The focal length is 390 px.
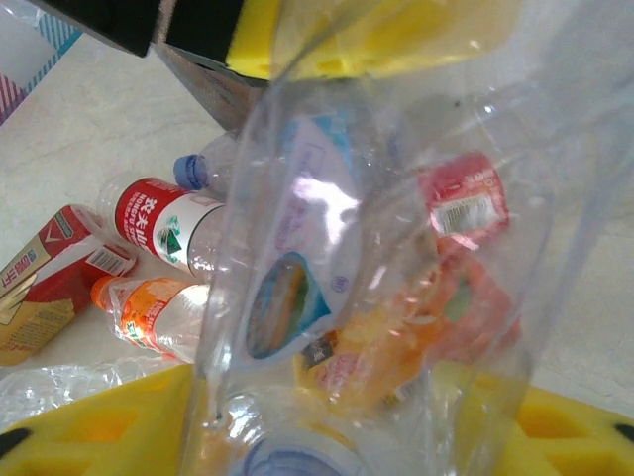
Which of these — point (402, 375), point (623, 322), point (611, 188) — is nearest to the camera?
point (402, 375)

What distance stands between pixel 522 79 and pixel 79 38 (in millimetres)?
642

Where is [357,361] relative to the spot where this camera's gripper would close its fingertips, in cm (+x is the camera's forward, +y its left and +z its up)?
(11.9, -2.3, -3.2)

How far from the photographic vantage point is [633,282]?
0.789ft

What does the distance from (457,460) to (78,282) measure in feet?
1.107

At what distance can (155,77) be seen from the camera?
19.52 inches

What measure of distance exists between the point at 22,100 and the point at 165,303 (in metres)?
0.580

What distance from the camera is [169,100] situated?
46.5 centimetres

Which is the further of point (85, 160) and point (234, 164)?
point (85, 160)

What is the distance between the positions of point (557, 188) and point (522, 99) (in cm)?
8.9

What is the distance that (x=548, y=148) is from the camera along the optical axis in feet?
0.954

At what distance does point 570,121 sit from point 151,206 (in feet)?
1.088

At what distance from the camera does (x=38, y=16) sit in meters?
0.608

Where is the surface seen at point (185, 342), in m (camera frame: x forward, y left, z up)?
(0.260, 0.085, -0.069)

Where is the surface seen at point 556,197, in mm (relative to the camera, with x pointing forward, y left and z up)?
(273, -172, 29)

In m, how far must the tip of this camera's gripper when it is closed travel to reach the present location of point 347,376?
0.125

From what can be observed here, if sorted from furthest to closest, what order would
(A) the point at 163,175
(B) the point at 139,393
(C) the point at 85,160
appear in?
1. (C) the point at 85,160
2. (A) the point at 163,175
3. (B) the point at 139,393

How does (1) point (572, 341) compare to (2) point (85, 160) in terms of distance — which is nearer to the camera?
(1) point (572, 341)

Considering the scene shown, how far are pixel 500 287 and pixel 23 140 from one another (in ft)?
2.010

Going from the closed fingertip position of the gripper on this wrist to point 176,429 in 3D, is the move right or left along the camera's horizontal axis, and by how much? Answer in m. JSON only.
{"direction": "left", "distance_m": 0.028}

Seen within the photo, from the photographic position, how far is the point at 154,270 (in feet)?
1.172

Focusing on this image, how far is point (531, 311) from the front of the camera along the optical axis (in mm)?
248

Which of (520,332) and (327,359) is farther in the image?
(520,332)

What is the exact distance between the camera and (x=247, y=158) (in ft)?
1.046

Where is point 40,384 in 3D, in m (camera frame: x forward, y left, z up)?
(0.334, 0.236, -0.125)

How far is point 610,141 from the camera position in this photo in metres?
0.280

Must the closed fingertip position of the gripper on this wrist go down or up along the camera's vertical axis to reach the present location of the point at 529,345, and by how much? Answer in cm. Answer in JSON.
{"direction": "down", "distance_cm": 3.1}
